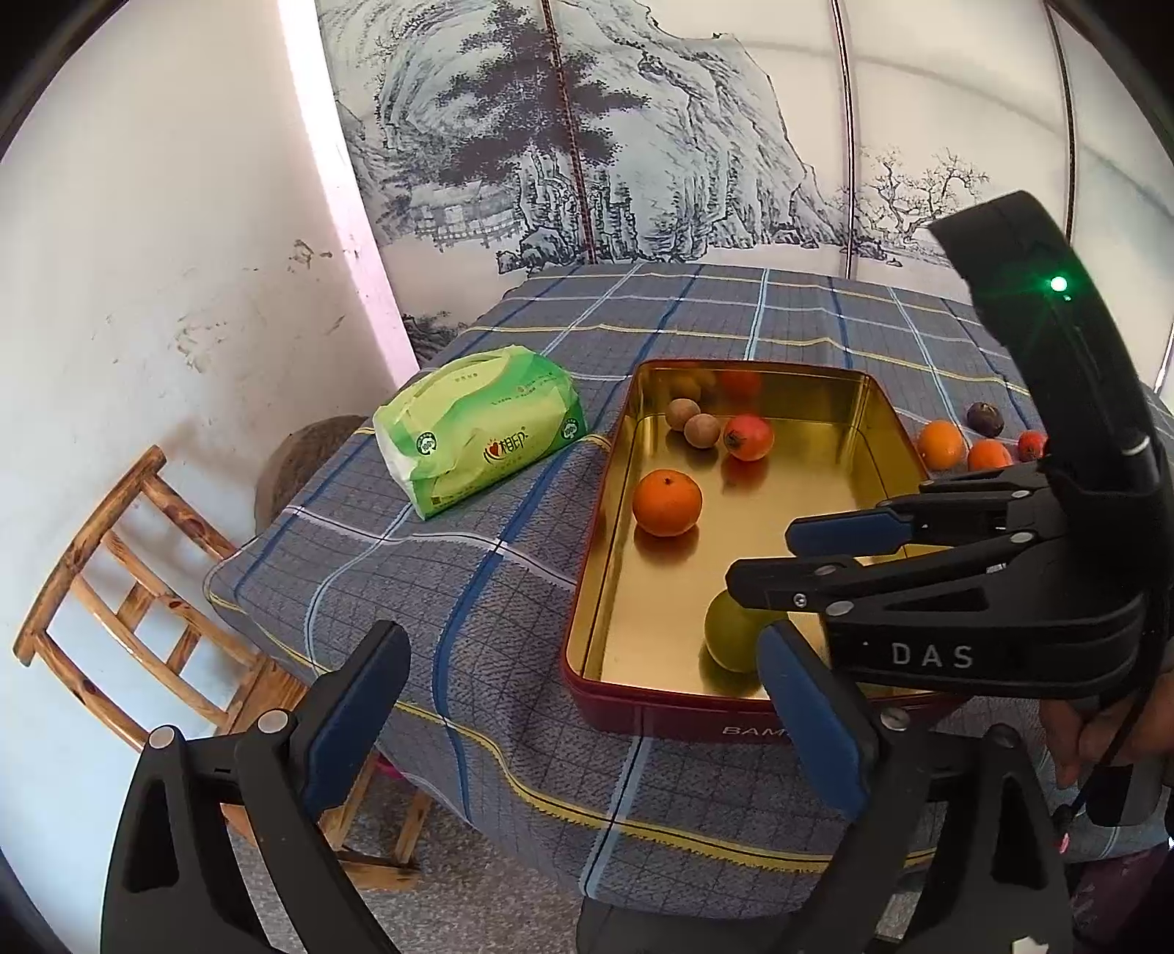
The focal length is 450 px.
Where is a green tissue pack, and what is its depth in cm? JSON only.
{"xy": [486, 415], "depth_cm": 28.3}
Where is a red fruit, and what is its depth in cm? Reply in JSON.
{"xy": [748, 435], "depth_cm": 27.1}
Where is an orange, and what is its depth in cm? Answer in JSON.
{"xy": [666, 501], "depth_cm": 23.6}
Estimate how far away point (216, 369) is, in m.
0.615
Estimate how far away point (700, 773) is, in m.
0.159
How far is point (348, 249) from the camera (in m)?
0.846
